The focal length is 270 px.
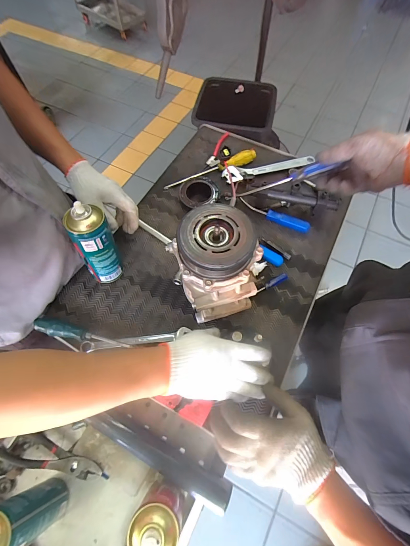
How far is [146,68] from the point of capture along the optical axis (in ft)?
7.37

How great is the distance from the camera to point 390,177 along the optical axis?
1.356ft

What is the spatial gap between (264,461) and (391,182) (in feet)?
1.47

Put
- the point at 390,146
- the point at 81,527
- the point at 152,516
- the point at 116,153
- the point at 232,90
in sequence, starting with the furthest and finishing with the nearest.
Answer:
the point at 116,153 → the point at 232,90 → the point at 81,527 → the point at 390,146 → the point at 152,516

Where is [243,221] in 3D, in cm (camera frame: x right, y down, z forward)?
(5.6, -7.5, 38.6)

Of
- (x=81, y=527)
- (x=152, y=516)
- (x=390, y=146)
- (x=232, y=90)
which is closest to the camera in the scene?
(x=152, y=516)

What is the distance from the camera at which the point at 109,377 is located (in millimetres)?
304

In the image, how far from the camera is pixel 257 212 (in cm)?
63.7

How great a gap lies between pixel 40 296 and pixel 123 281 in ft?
0.48

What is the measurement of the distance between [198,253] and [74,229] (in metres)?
0.20

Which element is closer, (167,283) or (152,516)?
(152,516)

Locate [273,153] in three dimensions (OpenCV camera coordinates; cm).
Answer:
(19.3, -33.5, 74.9)

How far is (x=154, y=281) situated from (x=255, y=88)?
133.8 cm

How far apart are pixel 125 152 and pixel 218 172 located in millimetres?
1392

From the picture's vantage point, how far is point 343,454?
0.33 metres

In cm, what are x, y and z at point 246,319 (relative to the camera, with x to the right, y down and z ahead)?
(8.1, 9.2, 51.9)

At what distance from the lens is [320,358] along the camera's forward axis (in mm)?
450

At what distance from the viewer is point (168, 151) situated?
182.3cm

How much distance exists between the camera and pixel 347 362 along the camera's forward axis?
0.30 metres

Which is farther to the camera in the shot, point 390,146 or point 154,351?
point 390,146

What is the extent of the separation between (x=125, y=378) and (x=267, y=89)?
1.58 meters

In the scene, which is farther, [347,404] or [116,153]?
[116,153]

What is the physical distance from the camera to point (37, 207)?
38.1 cm
